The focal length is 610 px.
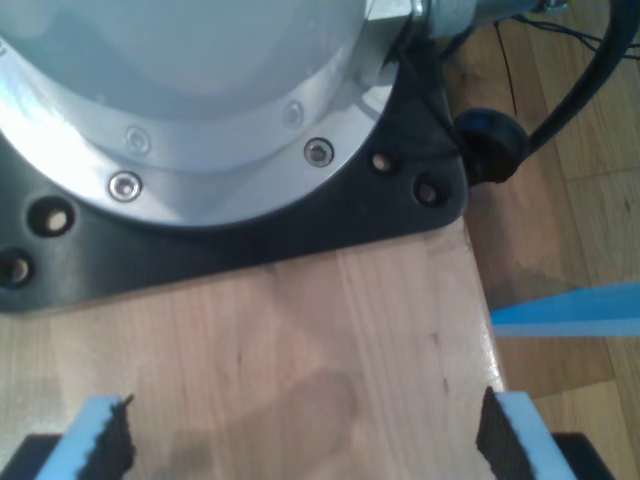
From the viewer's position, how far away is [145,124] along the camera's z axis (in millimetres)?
103

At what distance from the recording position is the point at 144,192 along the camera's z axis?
0.154m

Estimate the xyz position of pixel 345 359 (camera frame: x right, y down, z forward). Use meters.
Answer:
(0.007, 0.035, 0.183)

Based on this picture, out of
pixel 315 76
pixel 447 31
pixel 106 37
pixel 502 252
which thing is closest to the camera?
pixel 106 37

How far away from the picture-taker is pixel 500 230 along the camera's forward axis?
3.245ft

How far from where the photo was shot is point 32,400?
0.171m

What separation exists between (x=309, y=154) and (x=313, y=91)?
0.139 ft

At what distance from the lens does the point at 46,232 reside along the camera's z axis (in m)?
0.173

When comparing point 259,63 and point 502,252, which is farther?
point 502,252

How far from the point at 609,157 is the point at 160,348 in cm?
101.8

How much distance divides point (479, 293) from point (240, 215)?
7.9 centimetres

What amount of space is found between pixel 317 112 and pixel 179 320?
0.276 ft

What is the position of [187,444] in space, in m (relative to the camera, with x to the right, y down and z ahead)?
(-0.038, 0.057, 0.175)

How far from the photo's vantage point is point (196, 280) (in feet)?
0.592

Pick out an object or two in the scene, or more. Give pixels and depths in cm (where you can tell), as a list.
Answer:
- black plate (330, 224): 16.9 cm
- blue strip (575, 310)

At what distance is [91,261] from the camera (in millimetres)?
173

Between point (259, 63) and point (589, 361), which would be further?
point (589, 361)

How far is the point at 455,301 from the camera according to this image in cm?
18.9
